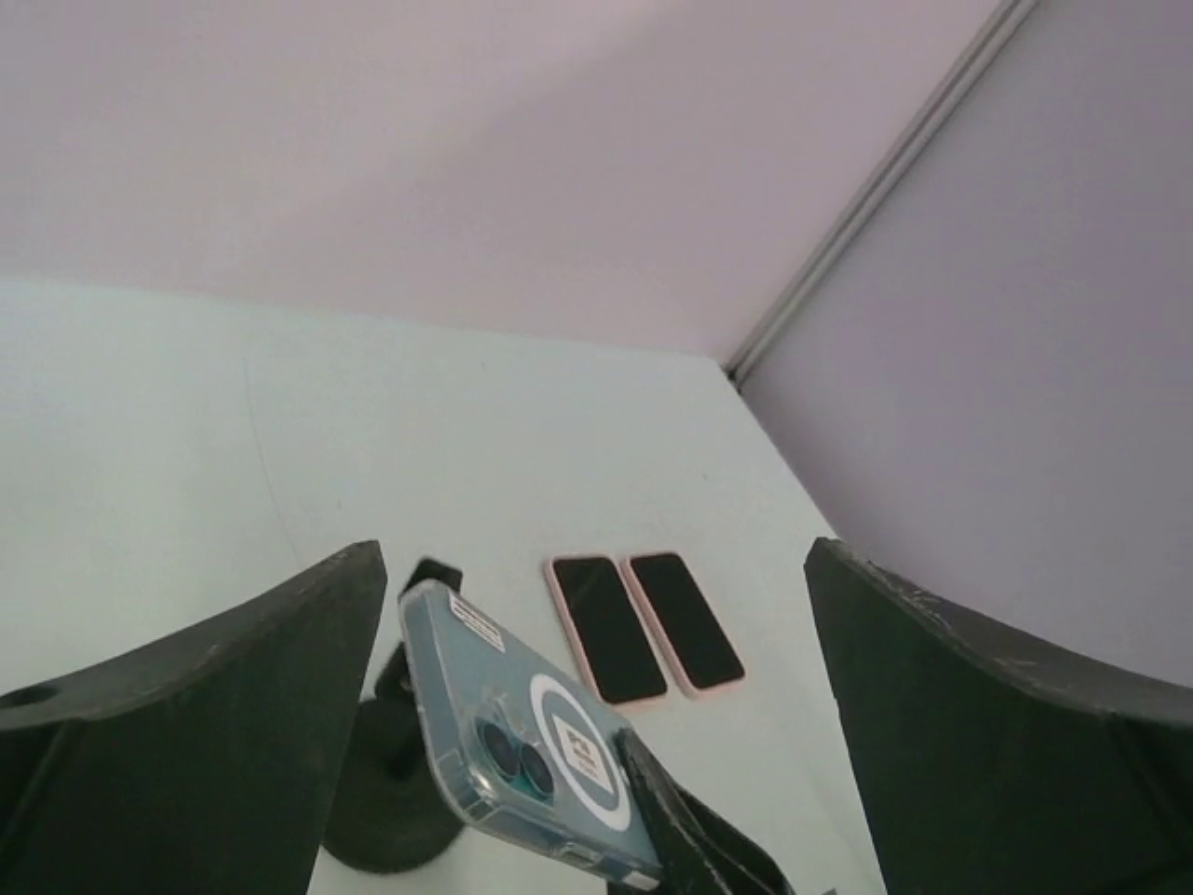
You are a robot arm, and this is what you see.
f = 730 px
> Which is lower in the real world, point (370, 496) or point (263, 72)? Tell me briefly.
The one that's lower is point (370, 496).
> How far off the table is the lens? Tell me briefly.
The camera is 0.490 m above the table.
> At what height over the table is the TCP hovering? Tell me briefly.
The tool tip's height over the table is 0.388 m.
